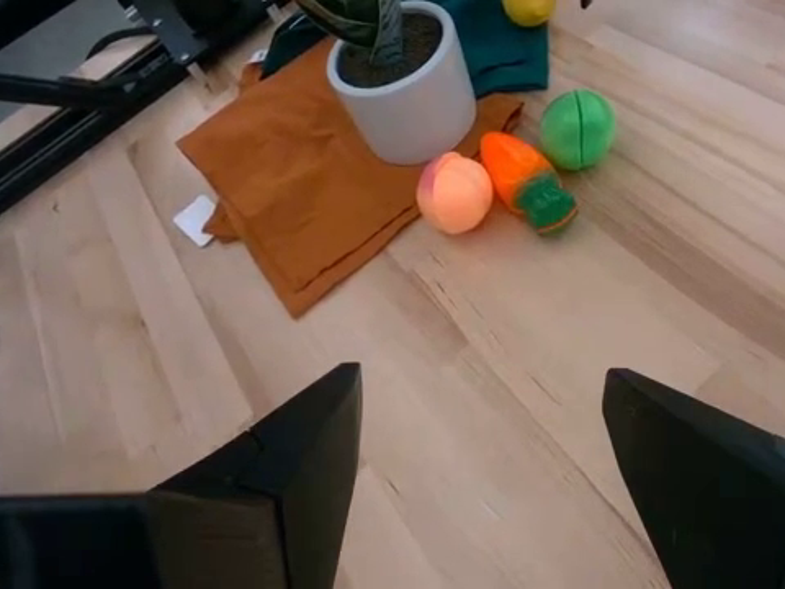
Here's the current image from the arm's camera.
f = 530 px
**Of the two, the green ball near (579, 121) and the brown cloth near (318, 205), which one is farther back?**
The brown cloth.

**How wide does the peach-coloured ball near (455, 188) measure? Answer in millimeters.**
50mm.

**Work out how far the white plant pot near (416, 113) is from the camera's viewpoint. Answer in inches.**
14.5in.

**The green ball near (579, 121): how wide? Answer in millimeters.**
46mm.

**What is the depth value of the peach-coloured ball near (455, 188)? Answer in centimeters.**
33.6cm.

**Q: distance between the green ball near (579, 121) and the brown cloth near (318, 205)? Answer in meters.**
0.205m.

